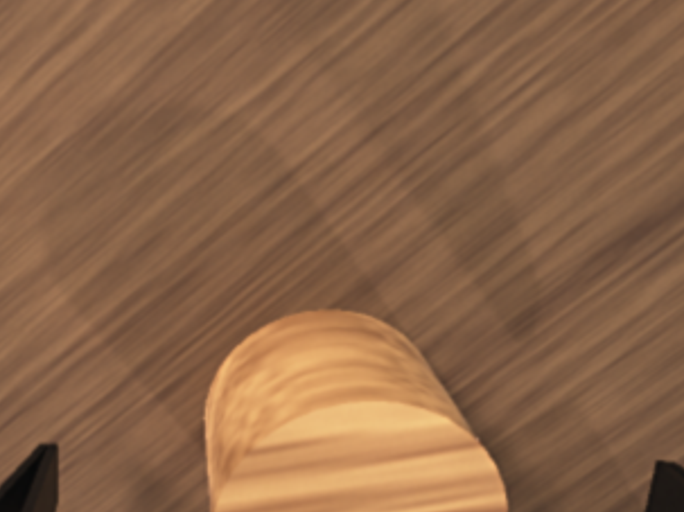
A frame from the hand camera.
depth at the cylinder at 346,483: 10.7 centimeters
depth at the spot at 617,75: 12.3 centimeters
depth at the spot at 459,366: 13.9 centimeters
depth at the spot at 12,260: 10.9 centimeters
depth at the spot at 380,37: 11.0 centimeters
depth at the spot at 380,210: 12.2 centimeters
